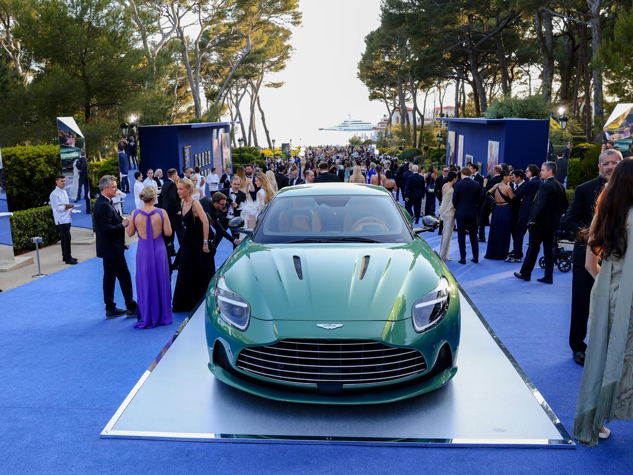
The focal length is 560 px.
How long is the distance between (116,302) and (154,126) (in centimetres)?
1512

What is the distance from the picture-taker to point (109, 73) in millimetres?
22119

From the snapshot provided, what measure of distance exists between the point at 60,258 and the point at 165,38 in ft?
83.6

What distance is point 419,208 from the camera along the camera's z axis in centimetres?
1498

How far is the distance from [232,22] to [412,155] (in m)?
17.2

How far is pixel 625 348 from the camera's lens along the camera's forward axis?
3508 mm

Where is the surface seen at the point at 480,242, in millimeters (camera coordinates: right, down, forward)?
(3656, 105, 12287)

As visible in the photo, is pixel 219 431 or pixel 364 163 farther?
pixel 364 163

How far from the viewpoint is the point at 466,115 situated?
180ft

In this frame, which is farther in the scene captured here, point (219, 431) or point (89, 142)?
point (89, 142)

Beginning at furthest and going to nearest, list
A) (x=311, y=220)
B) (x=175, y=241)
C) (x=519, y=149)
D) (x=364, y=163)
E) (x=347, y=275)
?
(x=364, y=163) > (x=519, y=149) > (x=175, y=241) > (x=311, y=220) > (x=347, y=275)

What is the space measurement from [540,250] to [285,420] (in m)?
9.23

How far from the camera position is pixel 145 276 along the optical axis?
632 cm

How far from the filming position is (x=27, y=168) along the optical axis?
14837 millimetres

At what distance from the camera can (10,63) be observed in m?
32.5

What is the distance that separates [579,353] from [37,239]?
8.22 meters

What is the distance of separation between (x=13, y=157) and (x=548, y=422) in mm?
14726

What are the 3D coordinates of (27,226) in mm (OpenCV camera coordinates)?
(-6034, -222, 11773)

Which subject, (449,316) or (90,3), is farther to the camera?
(90,3)

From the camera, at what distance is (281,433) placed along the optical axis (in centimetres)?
395

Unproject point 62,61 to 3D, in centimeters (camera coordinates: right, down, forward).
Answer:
(-966, -669, 2137)

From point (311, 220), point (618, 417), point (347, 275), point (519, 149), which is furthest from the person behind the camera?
point (519, 149)

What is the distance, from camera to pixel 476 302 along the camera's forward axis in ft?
24.1
